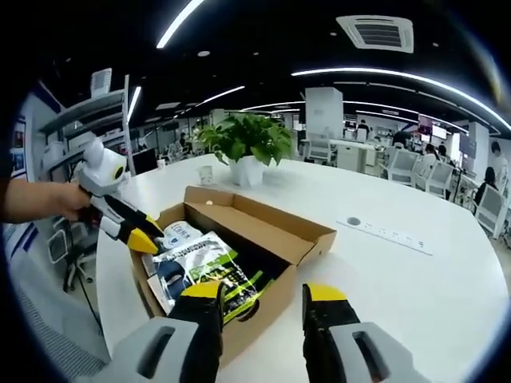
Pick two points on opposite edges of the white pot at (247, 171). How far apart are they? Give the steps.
Real span ≈ 13.8 cm
Opposite edges: (232, 174), (264, 168)
Span in the image = sqrt((264 - 232)^2 + (174 - 168)^2) = 33 px
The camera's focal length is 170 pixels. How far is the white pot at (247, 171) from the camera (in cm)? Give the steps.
Distance from the camera = focal length * real span / span in the image = 170 * 13.8 / 33 = 71.1 cm
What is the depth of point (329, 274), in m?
0.26
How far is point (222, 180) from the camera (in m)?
0.79
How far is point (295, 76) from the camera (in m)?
3.75
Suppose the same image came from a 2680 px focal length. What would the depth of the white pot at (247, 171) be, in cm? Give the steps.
Distance from the camera = focal length * real span / span in the image = 2680 * 13.8 / 33 = 1120.7 cm
